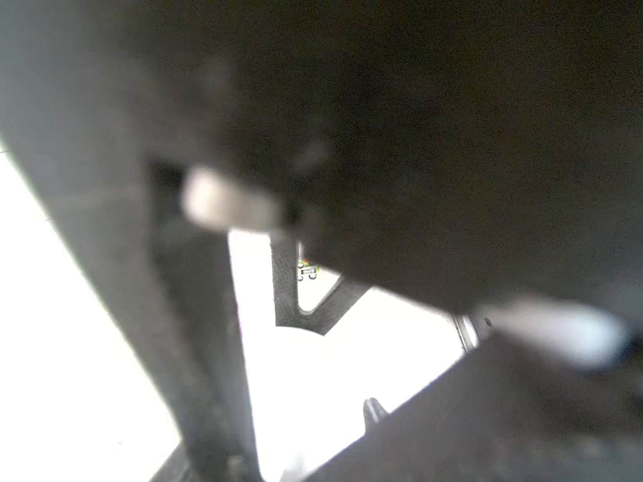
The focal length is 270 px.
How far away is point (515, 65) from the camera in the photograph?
0.088ft

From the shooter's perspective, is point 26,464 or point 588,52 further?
point 26,464

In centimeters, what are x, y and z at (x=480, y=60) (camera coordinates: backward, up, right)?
(-2.8, 1.6, 1.5)

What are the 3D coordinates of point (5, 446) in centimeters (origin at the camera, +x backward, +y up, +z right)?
(-21.8, -18.1, -29.8)

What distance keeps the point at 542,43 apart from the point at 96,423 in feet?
1.236

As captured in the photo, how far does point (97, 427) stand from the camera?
0.240 m

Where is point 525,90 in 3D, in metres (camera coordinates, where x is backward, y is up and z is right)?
(-0.027, 0.013, 0.018)

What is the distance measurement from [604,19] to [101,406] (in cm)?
38.8

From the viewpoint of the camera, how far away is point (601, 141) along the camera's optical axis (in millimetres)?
28

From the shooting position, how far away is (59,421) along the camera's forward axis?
240mm

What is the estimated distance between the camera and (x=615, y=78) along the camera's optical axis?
0.082 feet

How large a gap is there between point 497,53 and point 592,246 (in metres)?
0.022

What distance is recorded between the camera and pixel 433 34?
1.13 inches

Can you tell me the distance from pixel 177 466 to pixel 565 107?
0.096m

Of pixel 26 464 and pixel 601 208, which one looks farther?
pixel 26 464

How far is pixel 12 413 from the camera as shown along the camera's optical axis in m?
0.241

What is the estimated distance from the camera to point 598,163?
0.029m

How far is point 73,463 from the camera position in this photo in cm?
21.4

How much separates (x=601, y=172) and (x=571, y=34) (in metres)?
0.012
